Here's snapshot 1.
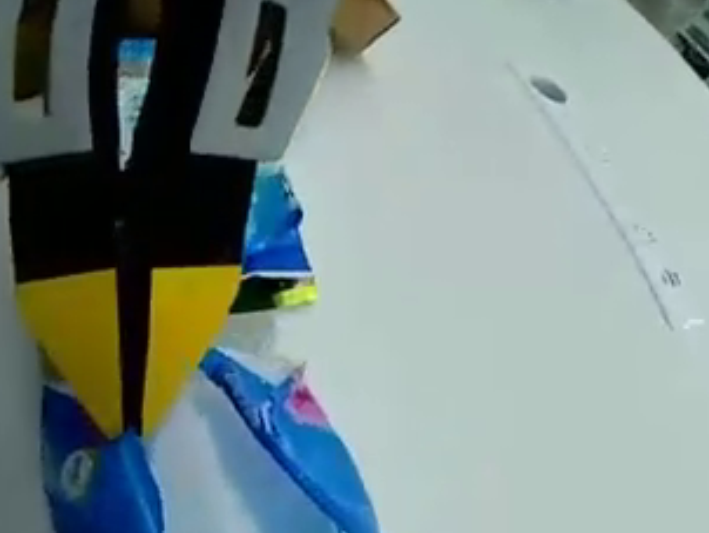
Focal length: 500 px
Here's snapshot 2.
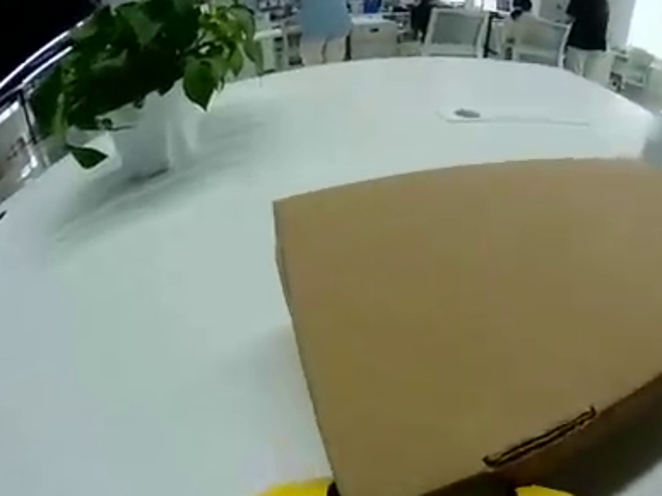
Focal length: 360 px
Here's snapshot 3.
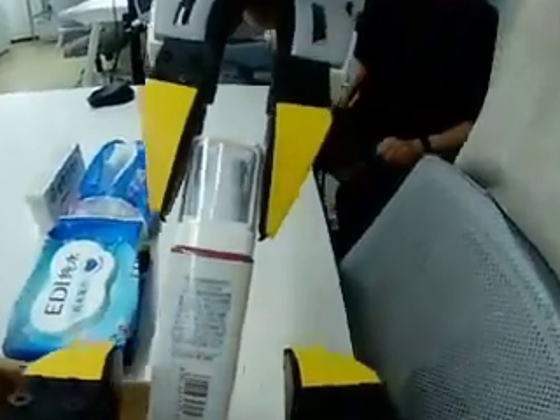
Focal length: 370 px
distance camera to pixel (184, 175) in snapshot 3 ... 12.7 cm
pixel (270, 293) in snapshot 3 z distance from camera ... 36.8 cm
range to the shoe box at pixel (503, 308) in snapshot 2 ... 11.1 cm
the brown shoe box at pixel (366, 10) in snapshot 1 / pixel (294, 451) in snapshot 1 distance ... 29.1 cm
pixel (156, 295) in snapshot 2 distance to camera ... 29.6 cm
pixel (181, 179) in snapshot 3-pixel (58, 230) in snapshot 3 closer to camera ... Pixel (181, 179) in snapshot 3
